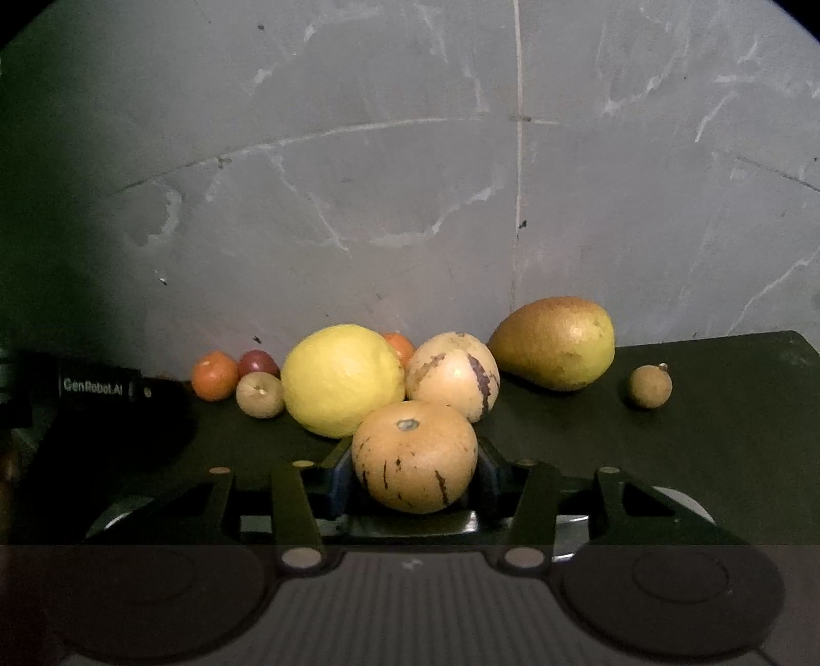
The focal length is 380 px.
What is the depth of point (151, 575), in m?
0.041
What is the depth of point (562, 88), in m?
0.132
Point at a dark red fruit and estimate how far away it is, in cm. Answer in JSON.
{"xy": [258, 362], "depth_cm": 21.2}
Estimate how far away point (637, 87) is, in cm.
12.6
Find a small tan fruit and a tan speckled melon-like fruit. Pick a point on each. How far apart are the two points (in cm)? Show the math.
Small tan fruit: pixel (259, 393), depth ≈ 19.1 cm
Tan speckled melon-like fruit: pixel (414, 456), depth ≈ 11.5 cm
Gap across the image ≈ 8.4 cm
Depth gap = 19.1 − 11.5 = 7.6 cm
Straight-line distance = √(gap across the image² + depth gap²) = √(8.4² + 7.6²) = 11.3 cm
